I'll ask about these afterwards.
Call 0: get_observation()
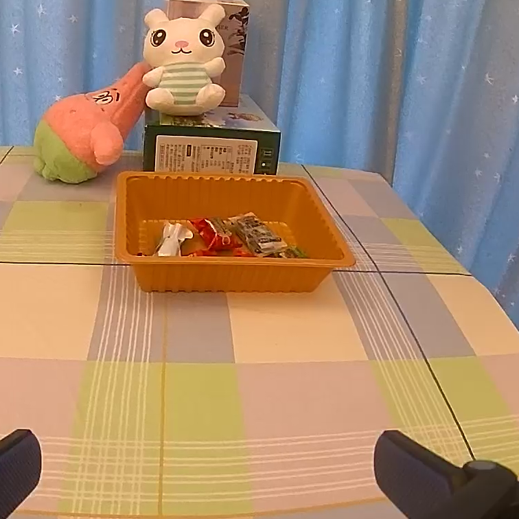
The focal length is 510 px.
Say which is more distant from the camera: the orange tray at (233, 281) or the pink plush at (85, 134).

I'd go with the pink plush.

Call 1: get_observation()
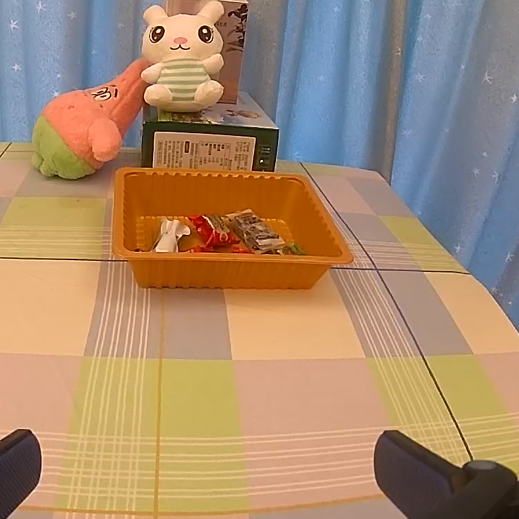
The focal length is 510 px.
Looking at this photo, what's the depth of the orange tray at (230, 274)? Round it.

Maybe 58 cm.

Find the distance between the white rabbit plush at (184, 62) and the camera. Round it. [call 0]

I'd say 70 cm.

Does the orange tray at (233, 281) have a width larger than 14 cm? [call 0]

Yes

